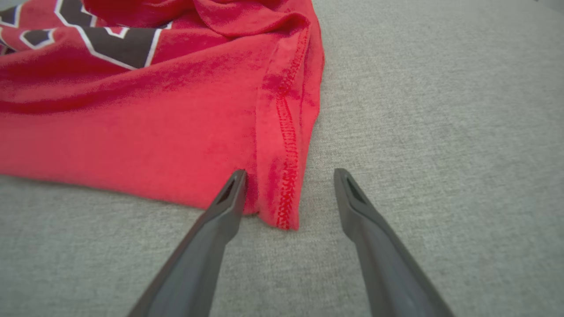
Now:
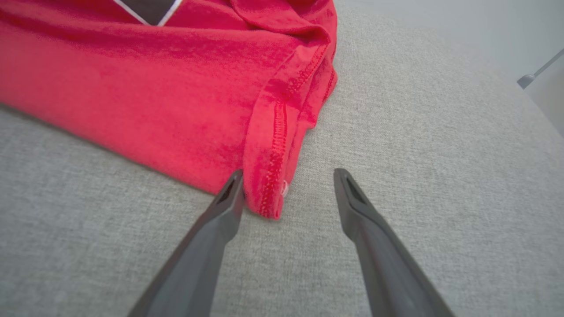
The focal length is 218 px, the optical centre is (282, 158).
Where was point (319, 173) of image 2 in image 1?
[317, 170]
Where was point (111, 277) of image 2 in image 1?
out of view
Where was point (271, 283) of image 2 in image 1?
[291, 308]
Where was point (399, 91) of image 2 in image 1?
[386, 53]
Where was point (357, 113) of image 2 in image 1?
[344, 93]
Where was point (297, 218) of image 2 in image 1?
[304, 227]
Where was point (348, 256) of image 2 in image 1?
hidden
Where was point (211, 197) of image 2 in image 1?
hidden
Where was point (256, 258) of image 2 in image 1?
[269, 283]
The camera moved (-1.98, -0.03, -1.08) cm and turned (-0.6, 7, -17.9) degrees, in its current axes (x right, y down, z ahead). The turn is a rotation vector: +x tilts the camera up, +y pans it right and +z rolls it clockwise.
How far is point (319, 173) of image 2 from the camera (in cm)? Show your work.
Match in image 1: (317, 170)
Lens distortion: small
Without the rotation = (317, 170) rotated by (0.6, -7, 17.9) degrees = (286, 174)
Shift in x = 286 - 319 = -33 px
Pixels from centre = 286 - 282 = 4 px
Depth = (focal length · move right - pixels from centre · move ahead) / shift = (218 · (-1.98) - 4 · (-1.08)) / (-33) = (-431.64 - (-4.32)) / (-33) = -427.32 / (-33) = 12.9 cm
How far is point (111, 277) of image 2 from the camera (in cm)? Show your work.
Match in image 1: out of view, so can't triangulate
Depth by eye ≈ 8.5 cm
